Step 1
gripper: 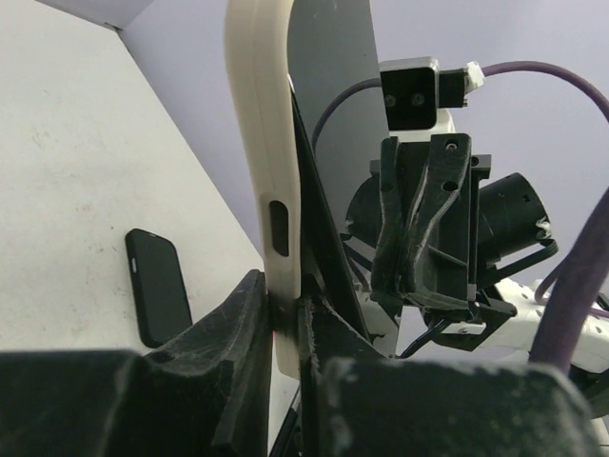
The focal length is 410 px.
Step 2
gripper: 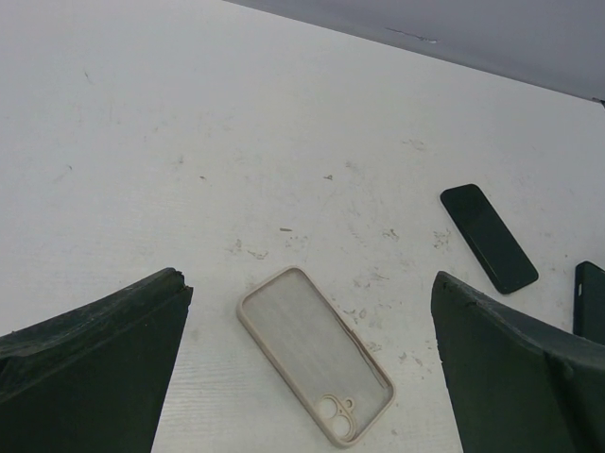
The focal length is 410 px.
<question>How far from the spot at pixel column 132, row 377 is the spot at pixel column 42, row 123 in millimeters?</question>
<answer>362</answer>
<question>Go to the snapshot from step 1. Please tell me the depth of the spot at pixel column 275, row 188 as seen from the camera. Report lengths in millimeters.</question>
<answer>100</answer>
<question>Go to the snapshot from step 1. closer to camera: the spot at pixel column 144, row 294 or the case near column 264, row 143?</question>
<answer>case near column 264, row 143</answer>
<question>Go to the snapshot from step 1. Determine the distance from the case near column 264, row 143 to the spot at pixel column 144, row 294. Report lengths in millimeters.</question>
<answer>406</answer>
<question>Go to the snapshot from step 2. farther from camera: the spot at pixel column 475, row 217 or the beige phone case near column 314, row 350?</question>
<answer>spot at pixel column 475, row 217</answer>
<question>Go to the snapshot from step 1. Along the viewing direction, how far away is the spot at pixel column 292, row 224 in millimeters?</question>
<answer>105</answer>
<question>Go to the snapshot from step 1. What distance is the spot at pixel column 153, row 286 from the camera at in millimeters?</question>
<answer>469</answer>
